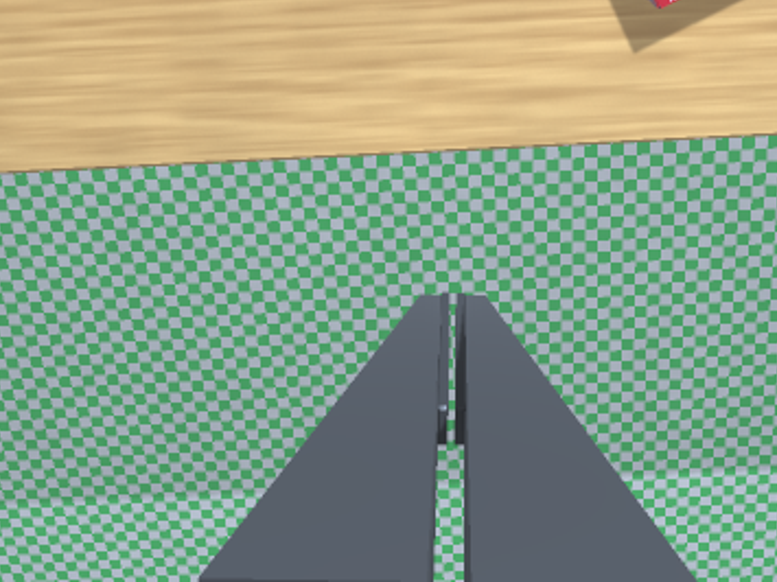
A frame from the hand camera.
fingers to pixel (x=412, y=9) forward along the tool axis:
11 inches
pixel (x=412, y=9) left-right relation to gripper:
Left
